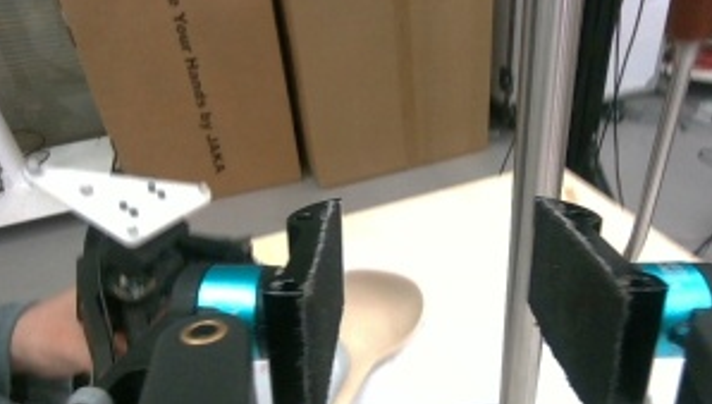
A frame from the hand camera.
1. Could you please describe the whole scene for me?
A gripper with black jaws and bright blue parts fills the foreground, with a person's hand partly visible at the left. Beyond it are a pale table, a wooden spoon and an upright metal pole. Large brown cardboard boxes stand in the background on a grey floor.
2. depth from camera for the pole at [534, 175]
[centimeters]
Roughly 19.4 centimeters.
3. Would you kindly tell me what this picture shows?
It shows the black jaws of a gripper in front of a pale tabletop with a wooden spoon, with cardboard boxes behind.
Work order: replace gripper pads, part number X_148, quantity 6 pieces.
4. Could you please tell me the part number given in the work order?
The part number is X_148.
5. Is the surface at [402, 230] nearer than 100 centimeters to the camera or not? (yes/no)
Yes.
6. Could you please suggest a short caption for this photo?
Robot gripper above a wooden spoon
